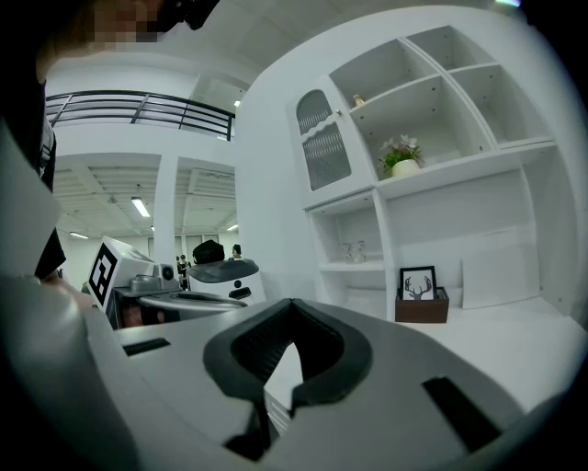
**If I'm looking through this camera, how far away is the spot at pixel (221, 148)? In centimeters, please.**
168.9

**Please report the distance between the lens and the cup at (354, 251). In centimeters, please.**
48.7

**Estimate the camera's range to the spot at pixel (406, 305). In centimeters, please.**
39.8

**The spot at pixel (384, 209) and the spot at pixel (318, 284): which is further from the camera?**
spot at pixel (318, 284)

**Please report the distance between the lens and the spot at pixel (289, 150). In centimeters, please.**
98.8

